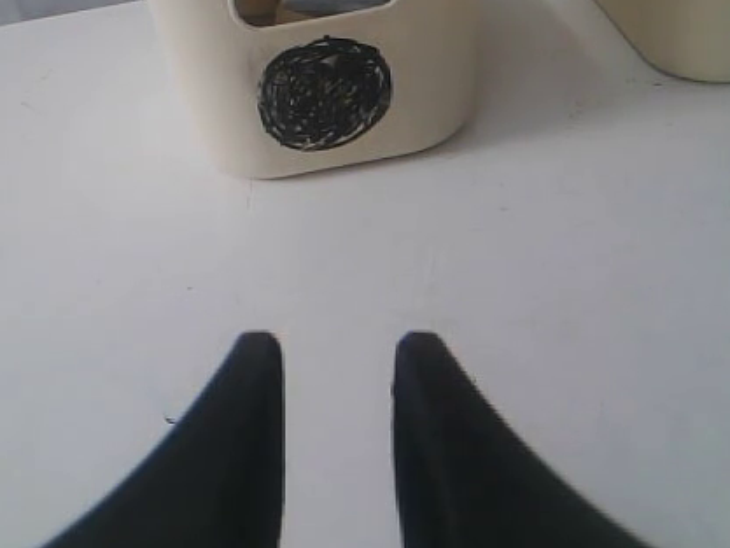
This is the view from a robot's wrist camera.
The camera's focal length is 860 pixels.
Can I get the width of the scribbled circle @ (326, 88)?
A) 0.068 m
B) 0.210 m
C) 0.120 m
A)
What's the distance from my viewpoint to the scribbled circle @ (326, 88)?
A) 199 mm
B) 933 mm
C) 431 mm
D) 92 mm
C)
